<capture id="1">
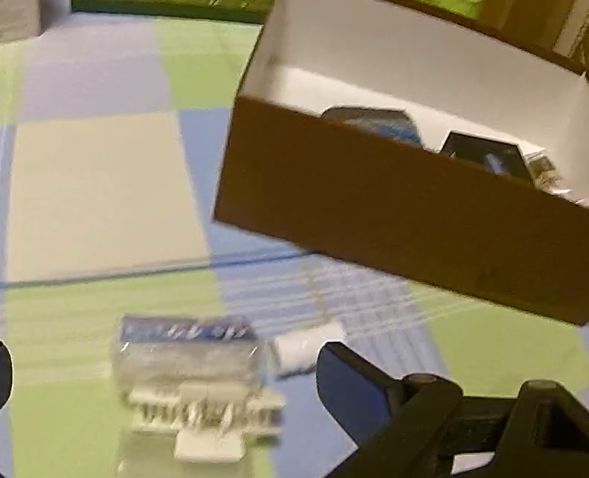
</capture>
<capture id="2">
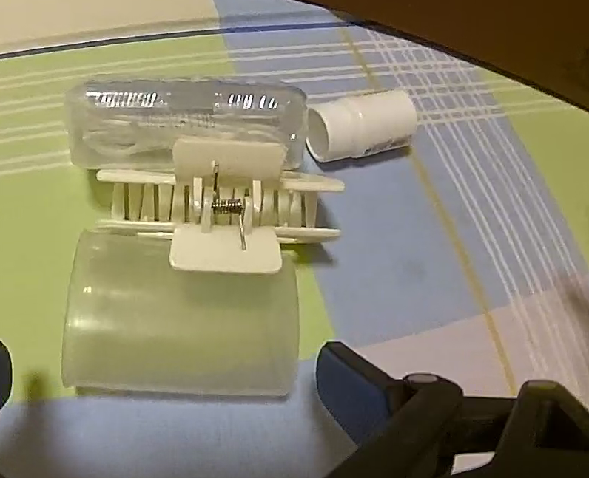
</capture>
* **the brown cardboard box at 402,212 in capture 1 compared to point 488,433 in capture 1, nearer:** point 488,433 in capture 1
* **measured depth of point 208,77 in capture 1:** 21 inches
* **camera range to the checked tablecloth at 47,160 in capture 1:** 16 inches
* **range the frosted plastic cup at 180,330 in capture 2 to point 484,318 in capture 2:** 5 inches
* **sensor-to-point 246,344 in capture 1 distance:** 12 inches
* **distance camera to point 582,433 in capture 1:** 3 inches
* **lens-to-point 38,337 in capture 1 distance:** 12 inches
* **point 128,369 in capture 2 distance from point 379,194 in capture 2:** 5 inches
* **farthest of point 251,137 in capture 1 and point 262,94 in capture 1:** point 262,94 in capture 1
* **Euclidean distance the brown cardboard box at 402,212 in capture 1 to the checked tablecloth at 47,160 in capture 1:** 11 inches
